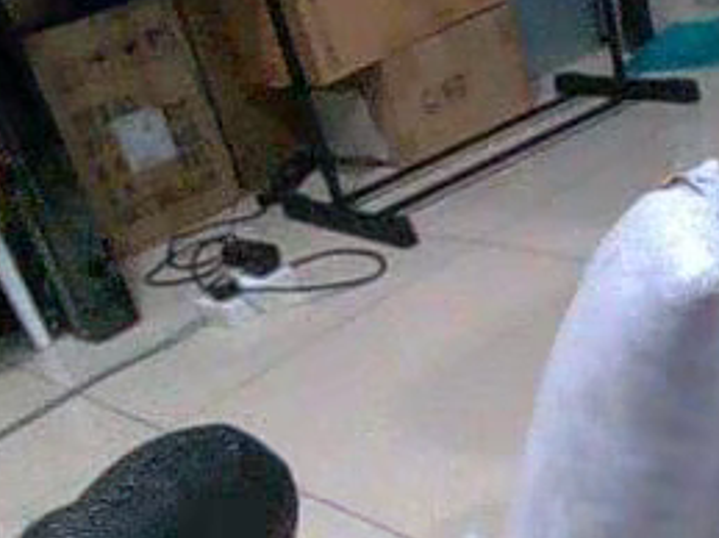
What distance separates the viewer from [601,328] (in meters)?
0.68

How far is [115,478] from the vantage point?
0.294ft

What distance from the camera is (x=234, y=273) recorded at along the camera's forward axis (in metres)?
1.77

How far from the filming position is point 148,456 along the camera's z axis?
0.10 metres

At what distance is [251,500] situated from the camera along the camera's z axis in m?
0.10

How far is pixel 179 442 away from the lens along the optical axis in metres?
0.10
